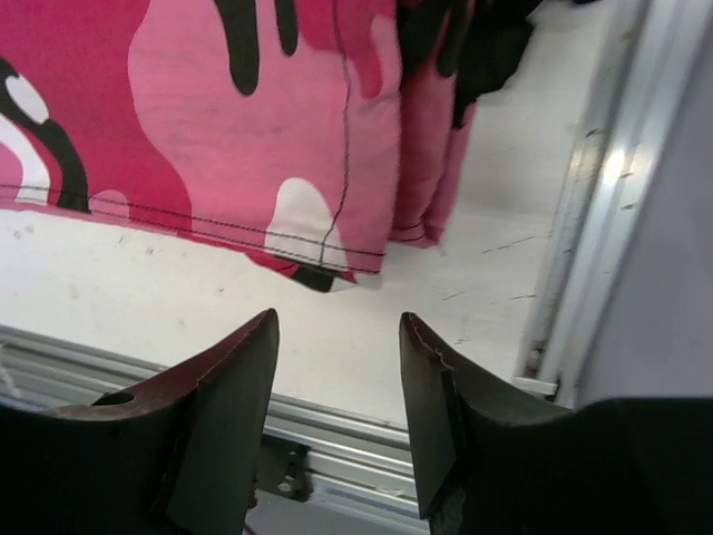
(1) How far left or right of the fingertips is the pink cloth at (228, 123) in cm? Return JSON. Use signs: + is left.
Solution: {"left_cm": 4.9}
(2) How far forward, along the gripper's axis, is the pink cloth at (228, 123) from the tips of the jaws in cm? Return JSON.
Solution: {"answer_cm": 8.5}
